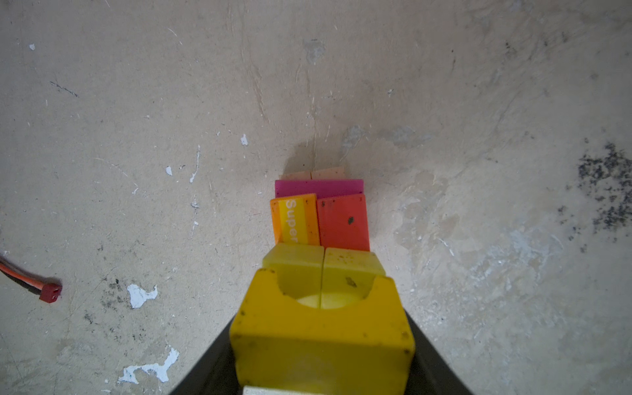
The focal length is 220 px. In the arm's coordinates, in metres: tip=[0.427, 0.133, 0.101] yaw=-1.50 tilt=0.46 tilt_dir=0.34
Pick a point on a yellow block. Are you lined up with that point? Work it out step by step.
Yellow block: pixel (352, 268)
Going straight down, the gripper lands at: (326, 259)
Gap right in the image ~ 0.017 m
Gap up in the image ~ 0.018 m (as if seen from straight overhead; perspective puts the point's pixel below the landing spot)
Image right, in the arm's axes = (cos(yaw), sin(yaw)) = (cos(-1.50), sin(-1.50)) = (0.071, -0.997)
Image up, in the arm's axes = (-sin(yaw), cos(yaw)) = (0.997, 0.071)
Move = gap right * image right + gap up * image up = 0.017 * (0.071, -0.997) + 0.018 * (0.997, 0.071) = (0.019, -0.016) m
Goal = tip + move = (0.427, 0.133) + (0.019, -0.016) = (0.446, 0.117) m
Length of the move = sqrt(0.019**2 + (-0.016)**2) = 0.025 m
Lined up (within 0.02 m)? 0.025 >= 0.02, so no
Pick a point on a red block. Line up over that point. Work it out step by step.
Red block: pixel (343, 223)
Going straight down, the gripper lands at: (326, 259)
Gap right in the image ~ 0.014 m
Gap up in the image ~ 0.035 m
Image right, in the arm's axes = (cos(yaw), sin(yaw)) = (cos(-1.50), sin(-1.50)) = (0.071, -0.997)
Image up, in the arm's axes = (-sin(yaw), cos(yaw)) = (0.997, 0.071)
Move = gap right * image right + gap up * image up = 0.014 * (0.071, -0.997) + 0.035 * (0.997, 0.071) = (0.036, -0.011) m
Goal = tip + move = (0.427, 0.133) + (0.036, -0.011) = (0.463, 0.122) m
Length of the move = sqrt(0.036**2 + (-0.011)**2) = 0.038 m
Already lined up (within 0.02 m)? 0.038 >= 0.02, so no
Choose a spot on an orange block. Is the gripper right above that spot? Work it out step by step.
Orange block: pixel (295, 216)
Going straight down, the gripper lands at: (326, 259)
Gap right in the image ~ -0.016 m
Gap up in the image ~ 0.038 m
Image right, in the arm's axes = (cos(yaw), sin(yaw)) = (cos(-1.50), sin(-1.50)) = (0.071, -0.997)
Image up, in the arm's axes = (-sin(yaw), cos(yaw)) = (0.997, 0.071)
Move = gap right * image right + gap up * image up = -0.016 * (0.071, -0.997) + 0.038 * (0.997, 0.071) = (0.037, 0.019) m
Goal = tip + move = (0.427, 0.133) + (0.037, 0.019) = (0.464, 0.152) m
Length of the move = sqrt(0.037**2 + 0.019**2) = 0.042 m
Lined up (within 0.02 m)? 0.042 >= 0.02, so no
